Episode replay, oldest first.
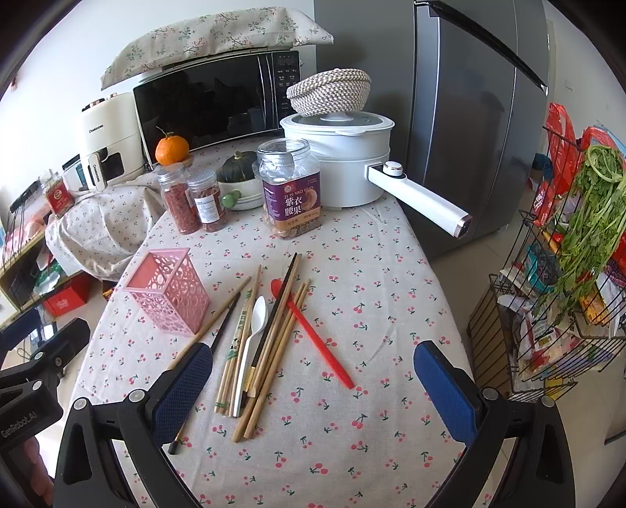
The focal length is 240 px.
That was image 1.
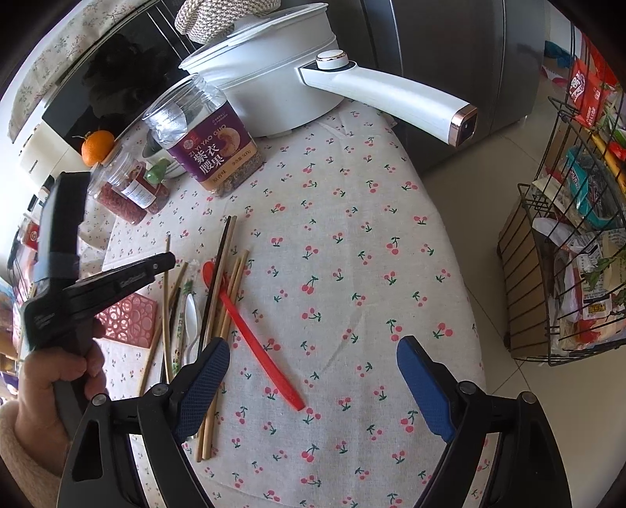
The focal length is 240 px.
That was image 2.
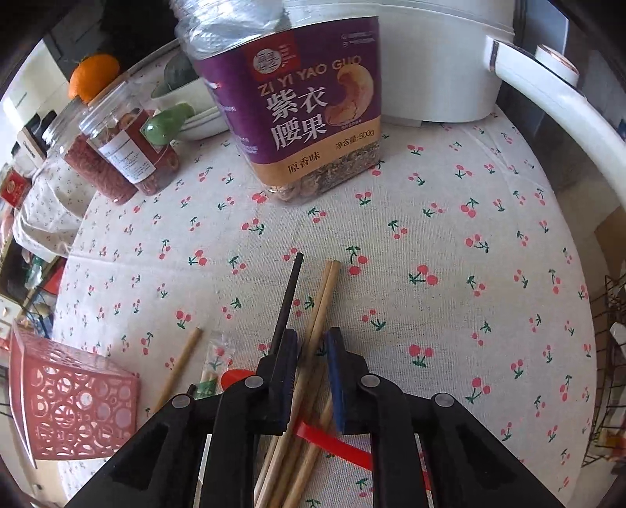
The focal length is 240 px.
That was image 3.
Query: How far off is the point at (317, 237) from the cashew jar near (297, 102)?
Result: around 8.2 cm
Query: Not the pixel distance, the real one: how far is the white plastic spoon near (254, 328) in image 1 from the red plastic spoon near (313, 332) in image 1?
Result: around 7.7 cm
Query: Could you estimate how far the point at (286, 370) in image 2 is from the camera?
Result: around 20.0 cm
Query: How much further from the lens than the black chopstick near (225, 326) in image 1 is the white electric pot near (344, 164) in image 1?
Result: around 9.1 cm
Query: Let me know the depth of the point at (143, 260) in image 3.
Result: around 16.9 cm
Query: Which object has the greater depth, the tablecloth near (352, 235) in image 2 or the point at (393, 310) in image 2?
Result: the tablecloth near (352, 235) in image 2
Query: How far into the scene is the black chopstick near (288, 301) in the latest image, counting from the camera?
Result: around 13.5 cm
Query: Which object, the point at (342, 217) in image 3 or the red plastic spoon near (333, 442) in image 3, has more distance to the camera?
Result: the point at (342, 217) in image 3
